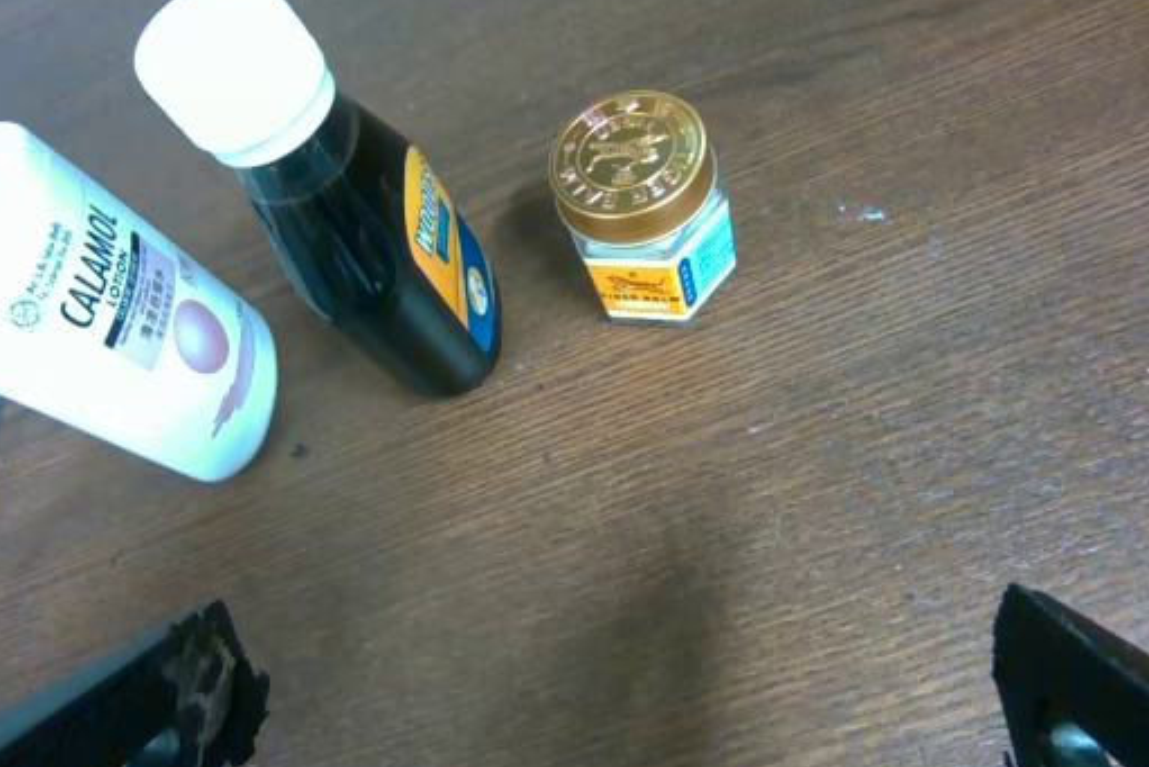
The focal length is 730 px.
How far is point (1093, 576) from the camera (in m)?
0.15
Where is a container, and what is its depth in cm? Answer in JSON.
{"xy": [376, 244], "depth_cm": 16.1}
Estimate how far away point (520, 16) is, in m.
0.29
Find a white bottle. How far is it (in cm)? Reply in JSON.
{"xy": [41, 298], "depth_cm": 15.7}
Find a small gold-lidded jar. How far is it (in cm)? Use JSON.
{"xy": [635, 178], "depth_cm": 16.7}
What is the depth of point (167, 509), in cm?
22.5
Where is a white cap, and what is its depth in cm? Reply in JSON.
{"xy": [230, 70], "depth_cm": 12.7}
